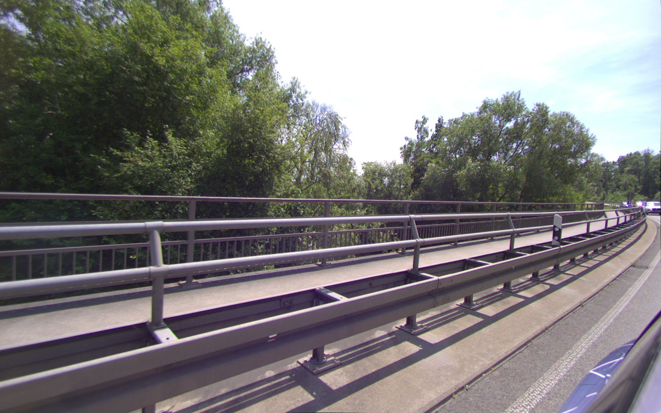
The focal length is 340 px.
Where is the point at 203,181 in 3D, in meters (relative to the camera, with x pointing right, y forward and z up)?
(-3.63, 10.10, 0.59)

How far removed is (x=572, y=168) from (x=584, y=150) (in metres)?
2.03

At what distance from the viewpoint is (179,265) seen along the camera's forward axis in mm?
9203

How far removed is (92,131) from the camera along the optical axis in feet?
31.0

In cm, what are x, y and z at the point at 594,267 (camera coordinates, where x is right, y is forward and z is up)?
(588, 750, -138)

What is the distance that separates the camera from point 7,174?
336 inches

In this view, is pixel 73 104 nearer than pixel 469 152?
Yes

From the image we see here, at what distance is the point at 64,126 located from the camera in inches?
349

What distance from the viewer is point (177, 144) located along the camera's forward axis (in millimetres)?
8789

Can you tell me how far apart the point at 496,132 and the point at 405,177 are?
449 inches

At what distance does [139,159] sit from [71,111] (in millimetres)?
2769

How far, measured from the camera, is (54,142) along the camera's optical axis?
9.93 metres

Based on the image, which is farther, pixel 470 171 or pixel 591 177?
pixel 591 177

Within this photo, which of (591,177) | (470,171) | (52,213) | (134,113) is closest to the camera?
(52,213)

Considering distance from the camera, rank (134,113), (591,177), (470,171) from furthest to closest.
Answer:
1. (591,177)
2. (470,171)
3. (134,113)

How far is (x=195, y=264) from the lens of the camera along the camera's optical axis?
9.45 metres

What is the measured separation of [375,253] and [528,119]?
3316 cm

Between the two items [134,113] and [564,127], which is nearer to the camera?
[134,113]

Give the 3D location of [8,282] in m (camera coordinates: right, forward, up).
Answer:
(-8.75, 9.42, -2.13)

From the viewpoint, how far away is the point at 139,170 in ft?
25.8

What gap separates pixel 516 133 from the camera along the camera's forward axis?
119ft

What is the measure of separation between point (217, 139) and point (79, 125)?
368cm

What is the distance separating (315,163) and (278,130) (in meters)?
3.48
